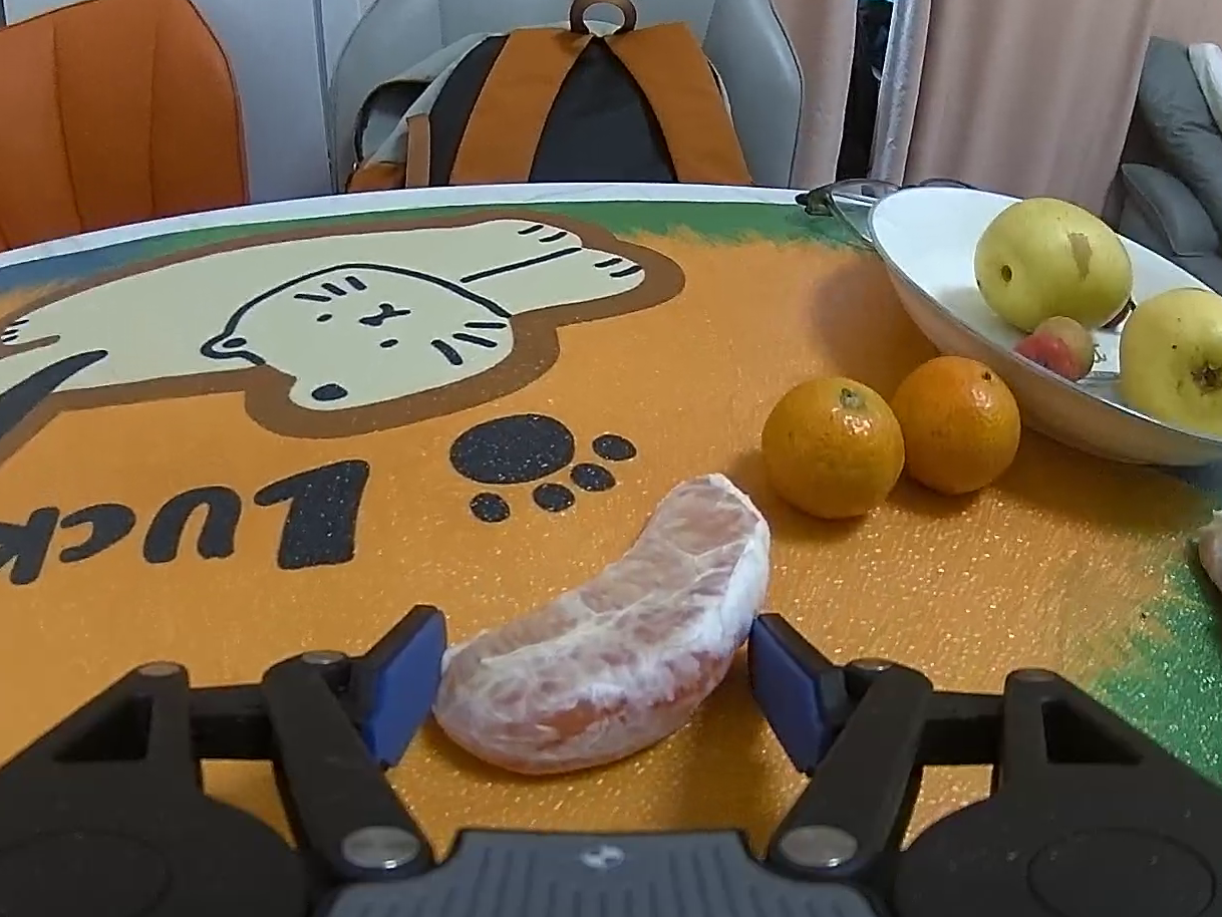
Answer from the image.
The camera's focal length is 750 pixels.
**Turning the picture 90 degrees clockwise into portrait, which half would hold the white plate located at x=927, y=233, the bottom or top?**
bottom

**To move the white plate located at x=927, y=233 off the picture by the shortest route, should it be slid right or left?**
right

